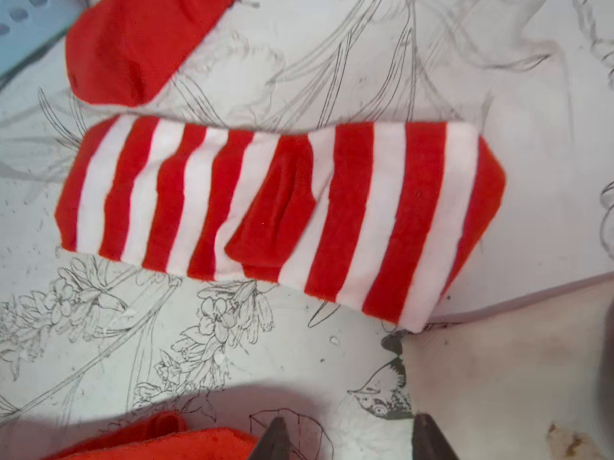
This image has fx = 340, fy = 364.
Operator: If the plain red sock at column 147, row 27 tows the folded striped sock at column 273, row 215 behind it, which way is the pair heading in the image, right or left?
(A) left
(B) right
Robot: A
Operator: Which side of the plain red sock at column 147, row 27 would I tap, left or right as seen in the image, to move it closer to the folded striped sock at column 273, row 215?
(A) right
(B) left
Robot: B
